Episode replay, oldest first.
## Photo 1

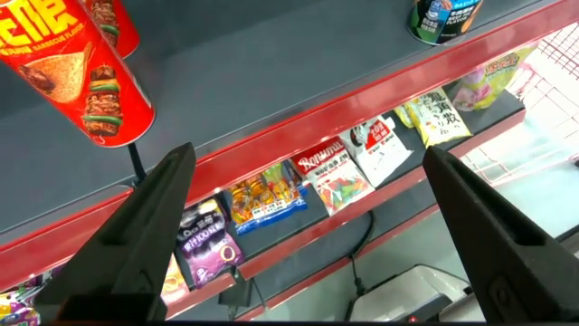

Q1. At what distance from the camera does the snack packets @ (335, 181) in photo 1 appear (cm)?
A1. around 67.9cm

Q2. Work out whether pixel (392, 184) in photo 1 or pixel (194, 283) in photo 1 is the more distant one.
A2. pixel (392, 184) in photo 1

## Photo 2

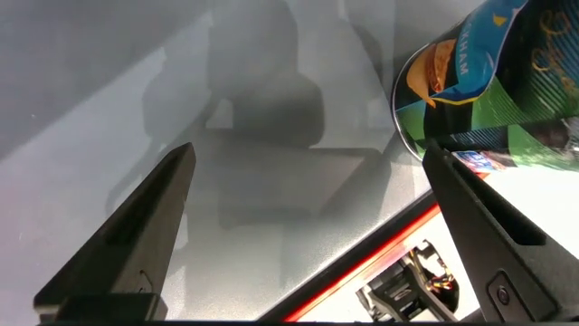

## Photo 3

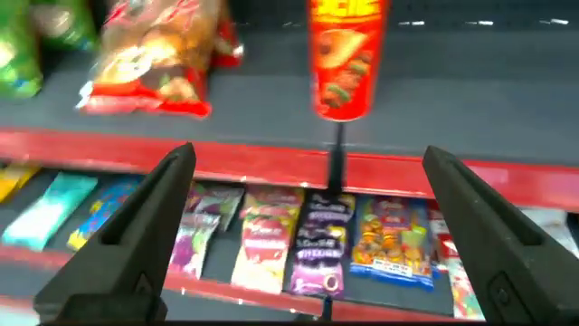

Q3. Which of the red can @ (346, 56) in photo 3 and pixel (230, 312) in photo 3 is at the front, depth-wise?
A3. the red can @ (346, 56) in photo 3

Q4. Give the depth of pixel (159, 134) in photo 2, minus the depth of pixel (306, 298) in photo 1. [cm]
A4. -88.5cm

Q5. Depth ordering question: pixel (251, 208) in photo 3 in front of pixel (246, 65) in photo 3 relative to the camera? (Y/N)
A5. N

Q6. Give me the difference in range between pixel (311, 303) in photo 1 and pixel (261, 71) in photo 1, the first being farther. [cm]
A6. around 70.7cm

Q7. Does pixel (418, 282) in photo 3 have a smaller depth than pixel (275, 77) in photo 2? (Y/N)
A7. N

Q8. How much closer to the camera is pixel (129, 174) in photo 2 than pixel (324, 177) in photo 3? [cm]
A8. 15.9cm

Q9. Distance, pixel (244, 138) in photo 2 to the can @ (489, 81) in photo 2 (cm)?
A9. around 10.6cm

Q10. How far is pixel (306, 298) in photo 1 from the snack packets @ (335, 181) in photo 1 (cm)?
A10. around 55.7cm

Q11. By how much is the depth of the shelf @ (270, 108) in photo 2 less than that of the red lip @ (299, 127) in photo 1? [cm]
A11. 13.9cm

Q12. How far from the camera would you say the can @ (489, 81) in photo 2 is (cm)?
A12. around 10.2cm

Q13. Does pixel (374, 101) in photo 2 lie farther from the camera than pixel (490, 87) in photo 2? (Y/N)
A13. Y

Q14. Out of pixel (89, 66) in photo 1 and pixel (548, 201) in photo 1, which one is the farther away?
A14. pixel (548, 201) in photo 1

